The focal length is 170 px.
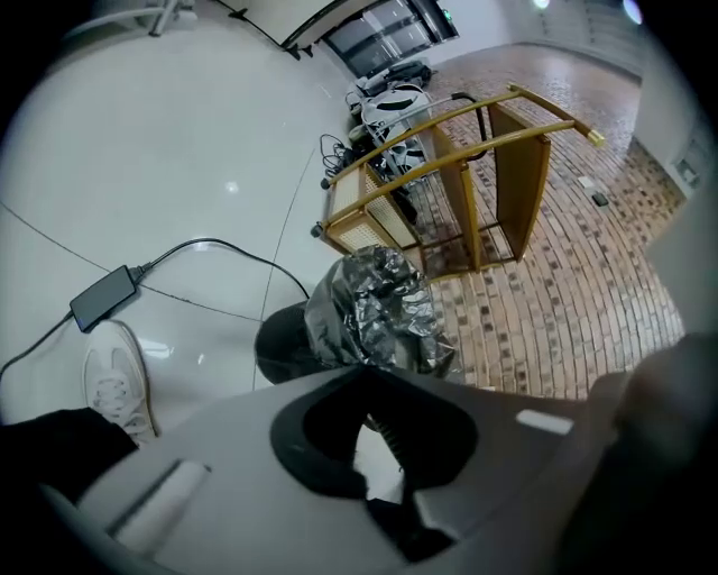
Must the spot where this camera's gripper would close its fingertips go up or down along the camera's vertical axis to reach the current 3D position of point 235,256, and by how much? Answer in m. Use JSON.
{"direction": "up", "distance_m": 0.112}

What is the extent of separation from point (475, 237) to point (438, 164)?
30.8 cm

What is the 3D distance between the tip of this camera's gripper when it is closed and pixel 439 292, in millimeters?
914

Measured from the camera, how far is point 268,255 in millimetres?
373

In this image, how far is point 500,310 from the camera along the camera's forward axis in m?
0.697

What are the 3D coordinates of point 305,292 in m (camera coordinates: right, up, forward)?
(-0.152, -0.021, 0.436)

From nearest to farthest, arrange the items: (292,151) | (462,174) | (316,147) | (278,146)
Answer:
(462,174)
(278,146)
(292,151)
(316,147)

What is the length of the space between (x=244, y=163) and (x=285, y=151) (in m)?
0.206

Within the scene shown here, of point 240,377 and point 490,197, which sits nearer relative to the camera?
point 240,377

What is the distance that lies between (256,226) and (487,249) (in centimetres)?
106.1

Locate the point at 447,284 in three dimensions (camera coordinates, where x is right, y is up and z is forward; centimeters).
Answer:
(47.6, -0.1, 90.4)

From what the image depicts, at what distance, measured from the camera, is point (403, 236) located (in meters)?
0.951

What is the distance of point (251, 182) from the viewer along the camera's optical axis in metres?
0.360

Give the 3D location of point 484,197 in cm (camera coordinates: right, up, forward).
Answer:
(79.6, 57.6, 90.7)

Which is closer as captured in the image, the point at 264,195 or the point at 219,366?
the point at 219,366

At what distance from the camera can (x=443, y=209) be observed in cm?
106.0

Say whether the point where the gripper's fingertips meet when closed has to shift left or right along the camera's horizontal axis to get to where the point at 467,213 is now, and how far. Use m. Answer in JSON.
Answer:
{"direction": "right", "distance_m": 0.304}

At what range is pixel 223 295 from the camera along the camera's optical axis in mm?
272

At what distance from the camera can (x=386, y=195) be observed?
69.1 centimetres

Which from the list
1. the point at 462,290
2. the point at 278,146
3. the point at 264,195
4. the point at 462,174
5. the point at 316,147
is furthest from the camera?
the point at 462,290

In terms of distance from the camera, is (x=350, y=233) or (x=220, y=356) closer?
(x=220, y=356)

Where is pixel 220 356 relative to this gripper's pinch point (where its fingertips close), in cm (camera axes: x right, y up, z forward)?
(-26.5, -7.7, 13.0)

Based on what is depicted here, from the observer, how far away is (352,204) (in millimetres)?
436

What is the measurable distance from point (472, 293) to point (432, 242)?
0.422 metres

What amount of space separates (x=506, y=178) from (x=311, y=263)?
772 millimetres

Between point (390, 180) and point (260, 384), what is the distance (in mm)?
1362

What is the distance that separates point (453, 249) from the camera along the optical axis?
940 mm
